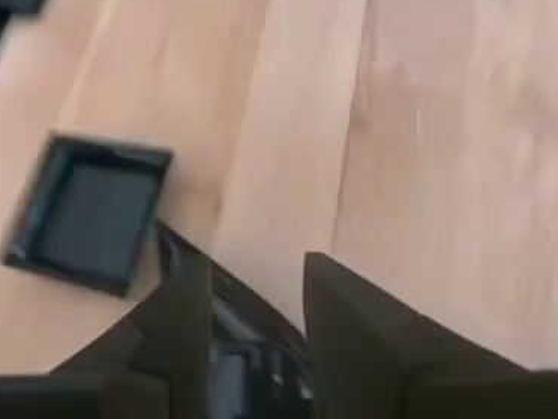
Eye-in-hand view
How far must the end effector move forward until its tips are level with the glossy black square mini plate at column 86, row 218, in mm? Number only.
92
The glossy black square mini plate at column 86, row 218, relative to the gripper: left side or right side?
left
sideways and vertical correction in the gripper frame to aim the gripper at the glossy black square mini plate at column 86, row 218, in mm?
65 left, 27 down
